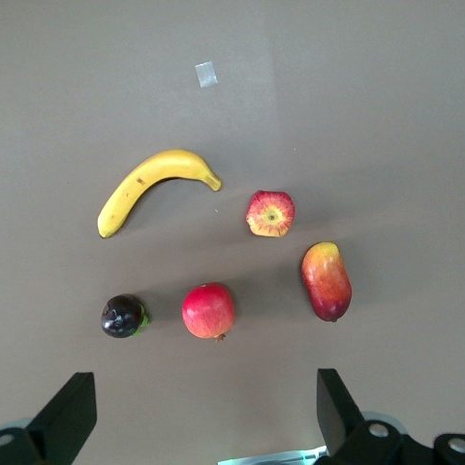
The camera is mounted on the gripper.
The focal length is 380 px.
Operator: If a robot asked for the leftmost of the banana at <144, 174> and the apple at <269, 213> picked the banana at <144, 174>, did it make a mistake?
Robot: No.
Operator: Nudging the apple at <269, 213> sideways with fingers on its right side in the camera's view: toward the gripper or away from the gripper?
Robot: Toward the gripper.
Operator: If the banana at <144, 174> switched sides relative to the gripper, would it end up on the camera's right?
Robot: Yes.
